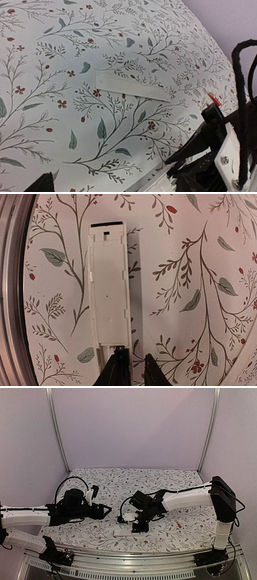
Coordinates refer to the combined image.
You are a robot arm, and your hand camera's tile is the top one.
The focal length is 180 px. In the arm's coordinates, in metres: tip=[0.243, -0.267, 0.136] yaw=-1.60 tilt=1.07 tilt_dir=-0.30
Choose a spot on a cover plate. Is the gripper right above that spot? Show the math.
Cover plate: pixel (130, 86)
Going straight down, the gripper lands at: (67, 186)
Error right in the image ≈ 0.090 m
Error up in the image ≈ 0.167 m
Image right, in the arm's axes = (cos(yaw), sin(yaw)) = (cos(-1.60), sin(-1.60)) = (-0.029, -1.000)
Image up, in the arm's axes = (-sin(yaw), cos(yaw)) = (1.000, -0.029)
Move = error right · image right + error up · image up = 0.090 · (-0.029, -1.000) + 0.167 · (1.000, -0.029) = (0.164, -0.095) m
New position = tip + move = (0.243, -0.267) + (0.164, -0.095) = (0.407, -0.362) m
Length of the move = √(0.164² + (-0.095)²) = 0.190 m
Lined up (within 0.02 m)? 0.190 ≥ 0.02, so no
